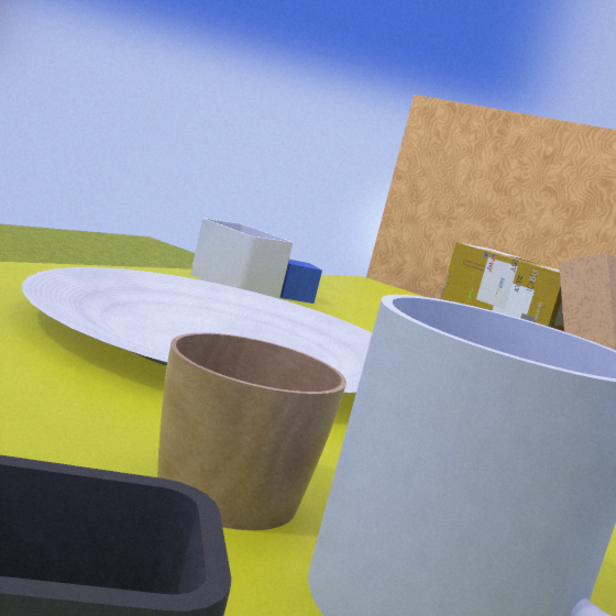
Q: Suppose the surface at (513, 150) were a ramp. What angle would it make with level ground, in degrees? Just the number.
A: 90
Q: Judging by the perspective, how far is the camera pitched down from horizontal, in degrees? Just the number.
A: 10
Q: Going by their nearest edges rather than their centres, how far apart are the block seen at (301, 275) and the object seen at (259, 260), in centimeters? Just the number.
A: 0.4
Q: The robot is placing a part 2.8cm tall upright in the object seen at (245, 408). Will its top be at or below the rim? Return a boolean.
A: true
